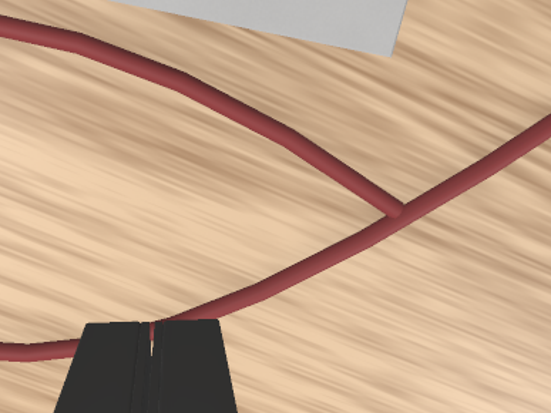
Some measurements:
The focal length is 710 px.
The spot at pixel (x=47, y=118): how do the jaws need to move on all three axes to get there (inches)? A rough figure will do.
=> About 2 inches left, 1 inch up and 5 inches forward.
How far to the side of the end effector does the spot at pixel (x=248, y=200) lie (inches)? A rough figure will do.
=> 1 inch right to line up with the spot at pixel (x=248, y=200).
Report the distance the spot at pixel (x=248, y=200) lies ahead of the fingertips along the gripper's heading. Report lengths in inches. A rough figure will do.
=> Approx. 5 inches.
